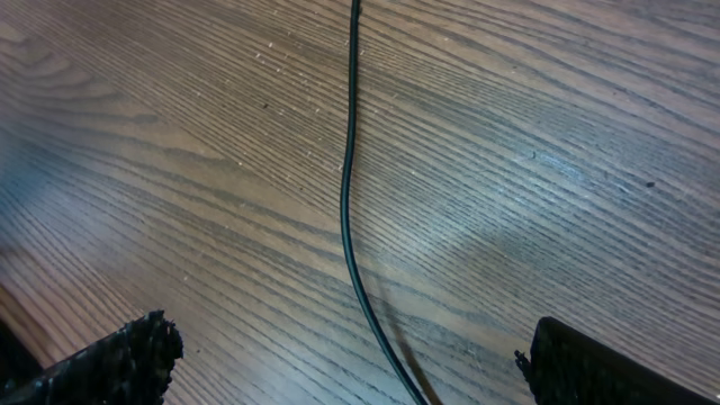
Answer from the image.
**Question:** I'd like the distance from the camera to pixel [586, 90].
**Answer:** 17.6 centimeters

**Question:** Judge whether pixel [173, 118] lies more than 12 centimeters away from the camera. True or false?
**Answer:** true

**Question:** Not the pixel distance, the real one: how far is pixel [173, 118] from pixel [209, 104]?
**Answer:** 3.2 centimeters

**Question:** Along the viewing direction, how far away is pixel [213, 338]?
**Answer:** 22.6 centimeters

